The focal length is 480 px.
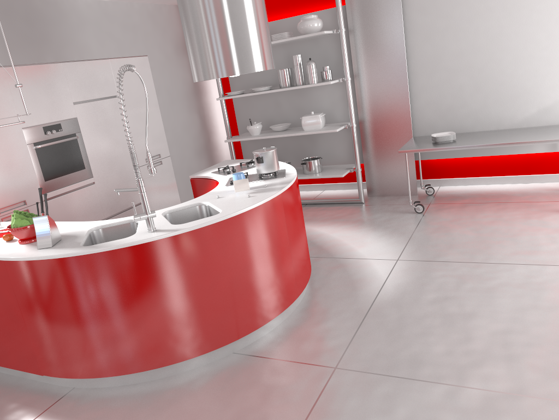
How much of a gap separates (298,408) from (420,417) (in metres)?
0.59

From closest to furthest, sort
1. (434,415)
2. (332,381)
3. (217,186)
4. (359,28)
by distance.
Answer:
1. (434,415)
2. (332,381)
3. (217,186)
4. (359,28)

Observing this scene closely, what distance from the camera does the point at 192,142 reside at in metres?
6.24

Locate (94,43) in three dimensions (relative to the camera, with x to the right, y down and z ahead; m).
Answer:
(-1.86, -1.67, 4.86)

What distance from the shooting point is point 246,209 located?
293 cm

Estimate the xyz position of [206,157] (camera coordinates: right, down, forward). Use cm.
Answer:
(-98, -71, 649)

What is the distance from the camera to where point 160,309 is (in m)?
2.76

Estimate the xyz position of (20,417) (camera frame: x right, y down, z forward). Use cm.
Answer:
(-148, 118, 276)

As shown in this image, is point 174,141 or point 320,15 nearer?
point 320,15

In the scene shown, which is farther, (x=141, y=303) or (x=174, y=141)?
(x=174, y=141)

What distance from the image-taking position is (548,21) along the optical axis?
460 centimetres

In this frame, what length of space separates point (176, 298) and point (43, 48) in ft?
9.66

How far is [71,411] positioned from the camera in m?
2.74

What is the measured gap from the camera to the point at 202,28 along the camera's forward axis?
340cm

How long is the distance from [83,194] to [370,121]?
3.21 metres

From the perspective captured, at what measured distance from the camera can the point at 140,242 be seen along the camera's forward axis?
2641mm

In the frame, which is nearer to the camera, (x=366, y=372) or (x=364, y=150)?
(x=366, y=372)

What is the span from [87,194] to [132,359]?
7.99ft

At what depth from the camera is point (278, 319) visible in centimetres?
328

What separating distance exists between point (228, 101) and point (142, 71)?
155 cm

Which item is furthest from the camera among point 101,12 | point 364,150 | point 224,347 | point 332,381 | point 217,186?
point 364,150

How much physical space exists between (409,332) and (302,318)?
74cm

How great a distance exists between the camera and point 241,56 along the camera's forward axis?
3.44 m
